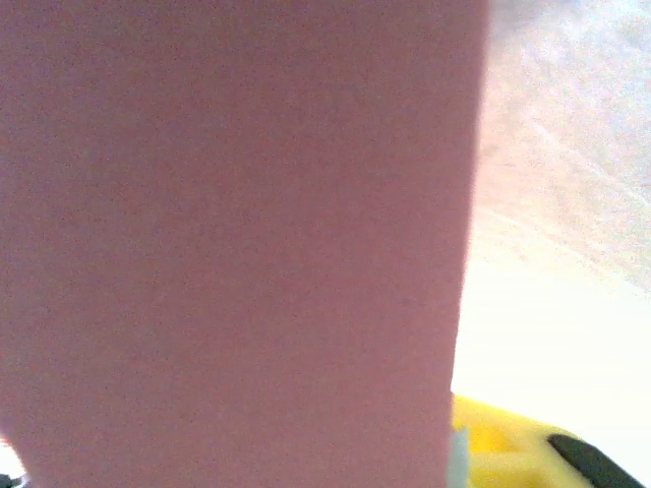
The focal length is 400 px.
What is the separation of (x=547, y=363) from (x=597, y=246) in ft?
0.154

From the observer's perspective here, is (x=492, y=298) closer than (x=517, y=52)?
No

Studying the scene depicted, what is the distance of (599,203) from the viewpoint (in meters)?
0.084

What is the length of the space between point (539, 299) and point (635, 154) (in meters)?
0.048

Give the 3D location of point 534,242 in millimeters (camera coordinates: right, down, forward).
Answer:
(56, -1, 104)

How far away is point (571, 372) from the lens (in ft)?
0.370

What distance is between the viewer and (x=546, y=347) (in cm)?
11.7

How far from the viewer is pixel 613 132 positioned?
0.076 metres

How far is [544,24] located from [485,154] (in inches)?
1.29

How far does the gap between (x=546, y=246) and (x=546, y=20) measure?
5.2 cm

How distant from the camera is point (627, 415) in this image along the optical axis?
103mm

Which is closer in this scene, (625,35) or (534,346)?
(625,35)

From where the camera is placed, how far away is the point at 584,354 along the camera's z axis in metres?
0.106

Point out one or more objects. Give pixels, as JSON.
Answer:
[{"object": "pink card", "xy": [235, 245]}]

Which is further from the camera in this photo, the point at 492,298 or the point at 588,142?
the point at 492,298

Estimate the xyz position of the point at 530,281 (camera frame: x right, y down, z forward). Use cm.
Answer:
(5.8, 1.0, 11.1)

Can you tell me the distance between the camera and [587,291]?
0.316 ft

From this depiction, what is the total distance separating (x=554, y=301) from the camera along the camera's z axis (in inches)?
4.19
